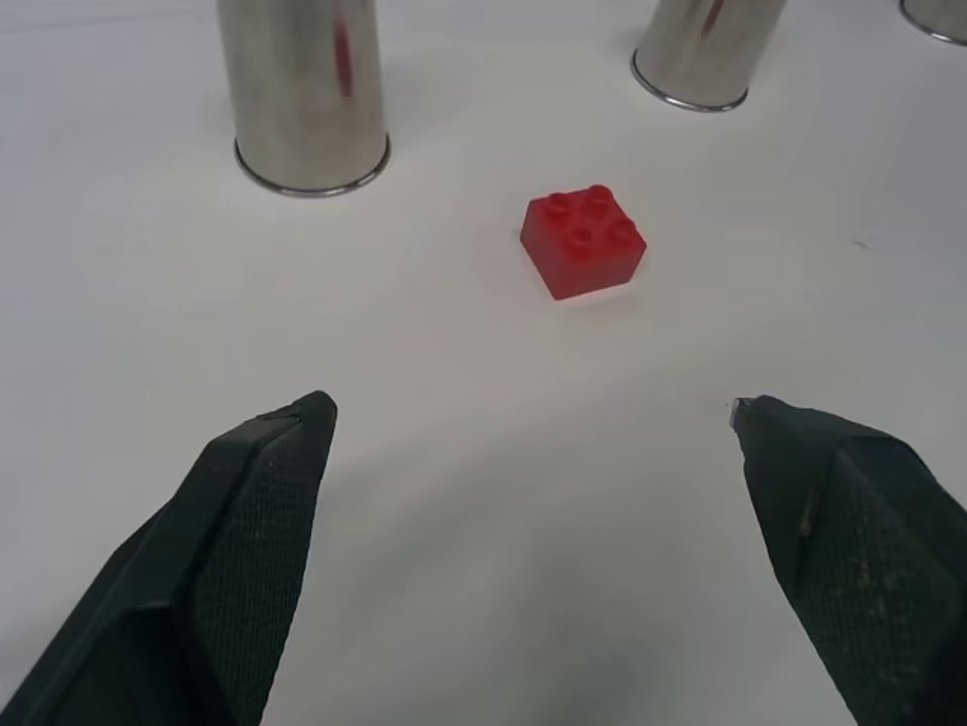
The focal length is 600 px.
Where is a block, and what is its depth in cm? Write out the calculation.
Pixel: (585, 239)
Opposite edges: (528, 254), (635, 226)
Size in the image = sqrt((635 - 528)^2 + (254 - 226)^2) = 111 px
Physical size ≈ 3.8 cm
Distance = focal length * physical size / size in the image = 600 * 3.8 / 111 = 20.5 cm
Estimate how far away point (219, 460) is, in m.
0.072
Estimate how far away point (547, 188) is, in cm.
24.1
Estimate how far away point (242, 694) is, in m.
0.066
